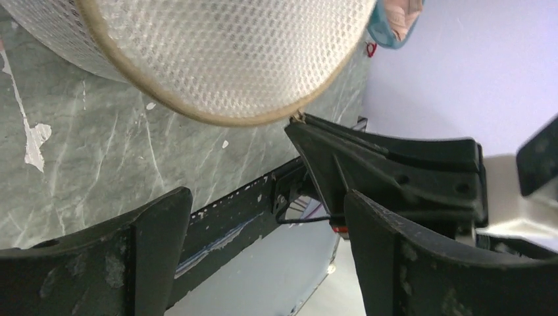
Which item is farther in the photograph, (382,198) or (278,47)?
(382,198)

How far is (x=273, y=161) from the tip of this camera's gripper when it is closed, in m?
0.284

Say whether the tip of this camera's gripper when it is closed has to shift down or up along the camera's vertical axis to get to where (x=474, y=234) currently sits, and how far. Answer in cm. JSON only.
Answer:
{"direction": "down", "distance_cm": 2.6}

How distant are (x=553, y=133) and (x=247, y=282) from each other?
461 millimetres

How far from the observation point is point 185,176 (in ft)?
0.985

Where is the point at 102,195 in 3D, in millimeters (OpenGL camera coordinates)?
(-146, -29, -234)

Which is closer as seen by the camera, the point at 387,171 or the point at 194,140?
the point at 387,171

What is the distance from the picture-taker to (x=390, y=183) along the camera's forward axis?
178mm

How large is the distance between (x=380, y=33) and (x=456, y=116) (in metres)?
0.315

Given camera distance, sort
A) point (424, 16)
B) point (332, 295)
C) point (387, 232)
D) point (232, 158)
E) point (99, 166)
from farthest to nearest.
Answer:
point (332, 295) → point (424, 16) → point (232, 158) → point (99, 166) → point (387, 232)

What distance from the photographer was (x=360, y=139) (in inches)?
7.50

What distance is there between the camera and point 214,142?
1.042ft

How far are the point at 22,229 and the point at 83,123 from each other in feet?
0.275

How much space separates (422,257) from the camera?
0.226 feet

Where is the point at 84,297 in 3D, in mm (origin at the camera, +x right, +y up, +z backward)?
(-47, -33, -68)

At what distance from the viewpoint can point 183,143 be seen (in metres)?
0.282

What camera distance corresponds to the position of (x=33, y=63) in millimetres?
170

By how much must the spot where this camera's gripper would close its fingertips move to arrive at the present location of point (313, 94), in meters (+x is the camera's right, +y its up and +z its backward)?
(0.029, 0.060, -0.035)

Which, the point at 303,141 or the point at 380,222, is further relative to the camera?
the point at 303,141

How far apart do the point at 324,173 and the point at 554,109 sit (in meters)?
0.543

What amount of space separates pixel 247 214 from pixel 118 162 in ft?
0.719

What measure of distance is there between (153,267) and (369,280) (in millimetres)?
82

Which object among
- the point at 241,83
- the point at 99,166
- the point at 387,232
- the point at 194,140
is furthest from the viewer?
the point at 194,140

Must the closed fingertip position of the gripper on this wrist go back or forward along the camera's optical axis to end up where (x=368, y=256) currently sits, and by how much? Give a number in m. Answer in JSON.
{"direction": "back", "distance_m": 0.041}

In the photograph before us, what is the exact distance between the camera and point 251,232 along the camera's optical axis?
444mm

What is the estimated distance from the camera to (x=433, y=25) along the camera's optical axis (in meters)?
0.563

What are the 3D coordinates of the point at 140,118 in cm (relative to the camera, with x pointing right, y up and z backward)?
(-11.5, 3.5, -23.7)
